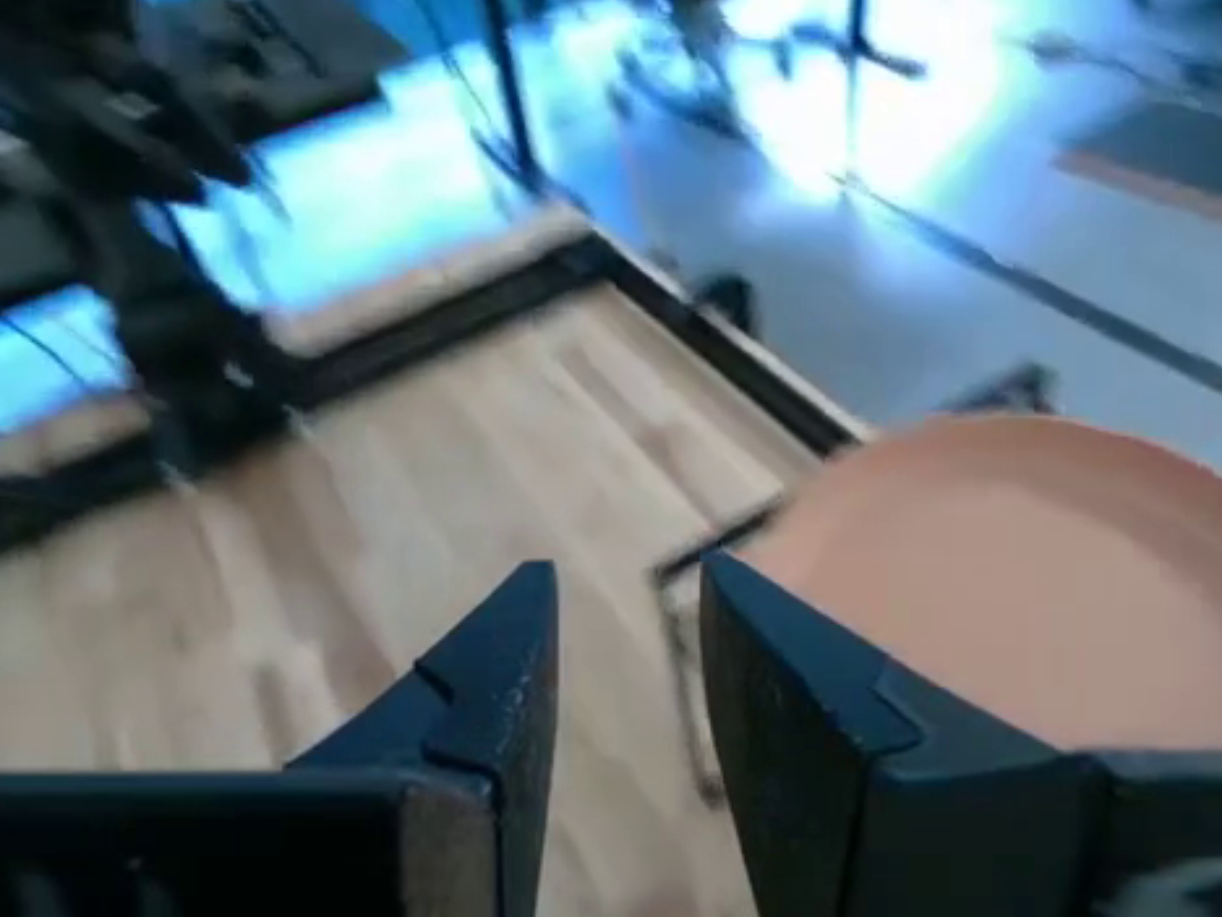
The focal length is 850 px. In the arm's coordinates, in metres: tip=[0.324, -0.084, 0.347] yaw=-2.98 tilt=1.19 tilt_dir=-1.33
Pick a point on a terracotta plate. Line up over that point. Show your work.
Terracotta plate: pixel (1056, 578)
Where the gripper would land: below the image
Error right in the image ≈ 0.141 m
Error up in the image ≈ 0.121 m
Image right, in the arm's axes = (cos(yaw), sin(yaw)) = (cos(-2.98), sin(-2.98)) = (-0.987, -0.161)
Image up, in the arm's axes = (-sin(yaw), cos(yaw)) = (0.161, -0.987)
Move = error right × image right + error up × image up = 0.141 × (-0.987, -0.161) + 0.121 × (0.161, -0.987) = (-0.120, -0.142) m
Goal = tip + move = (0.324, -0.084) + (-0.120, -0.142) = (0.204, -0.226) m
Length of the move = √((-0.120)² + (-0.142)²) = 0.186 m
Lined up before moving (within 0.02 m)? 0.186 ≥ 0.02, so no
